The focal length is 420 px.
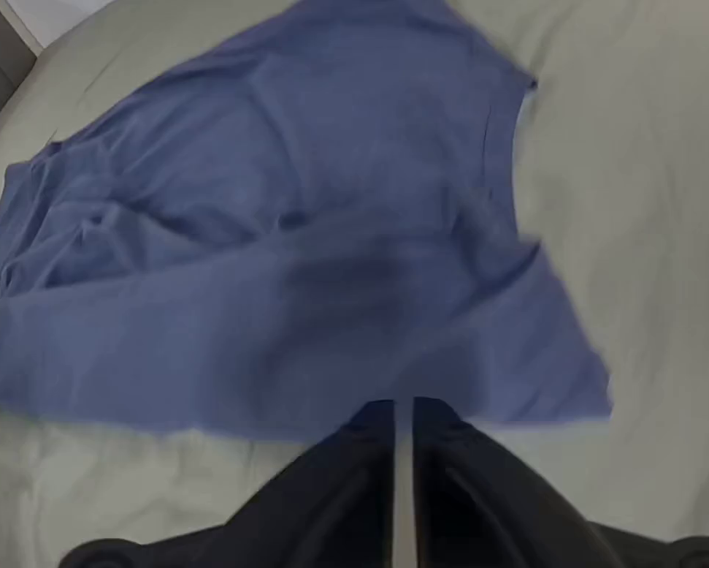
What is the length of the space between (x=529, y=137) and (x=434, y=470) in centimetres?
22.7

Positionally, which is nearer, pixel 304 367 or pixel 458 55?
pixel 304 367

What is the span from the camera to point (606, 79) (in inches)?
9.39

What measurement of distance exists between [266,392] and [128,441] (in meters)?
0.111

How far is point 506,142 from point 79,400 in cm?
34.6

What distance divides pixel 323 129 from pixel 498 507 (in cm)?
26.8

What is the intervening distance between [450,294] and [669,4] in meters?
0.370

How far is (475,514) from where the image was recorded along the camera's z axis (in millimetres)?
67

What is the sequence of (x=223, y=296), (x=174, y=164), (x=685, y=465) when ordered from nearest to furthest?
(x=685, y=465), (x=223, y=296), (x=174, y=164)

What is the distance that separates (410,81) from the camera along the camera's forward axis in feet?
0.913

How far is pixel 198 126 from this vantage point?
0.335 m

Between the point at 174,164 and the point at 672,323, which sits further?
the point at 174,164

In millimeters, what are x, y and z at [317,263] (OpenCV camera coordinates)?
(-21, -11, 231)

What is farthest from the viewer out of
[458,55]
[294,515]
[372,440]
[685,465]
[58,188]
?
[58,188]

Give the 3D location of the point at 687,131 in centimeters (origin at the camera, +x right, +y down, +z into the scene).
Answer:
(22.1, -9.6, 20.2)

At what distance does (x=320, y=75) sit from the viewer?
30.6 cm

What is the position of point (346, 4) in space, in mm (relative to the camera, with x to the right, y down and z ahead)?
(-13, -260, 329)

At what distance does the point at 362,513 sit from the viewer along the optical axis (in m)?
0.074

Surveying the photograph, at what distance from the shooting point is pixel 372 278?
221 mm

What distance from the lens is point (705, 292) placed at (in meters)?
0.166

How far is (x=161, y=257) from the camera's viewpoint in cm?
27.5

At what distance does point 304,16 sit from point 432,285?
29.8 centimetres

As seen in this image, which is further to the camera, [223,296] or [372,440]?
[223,296]
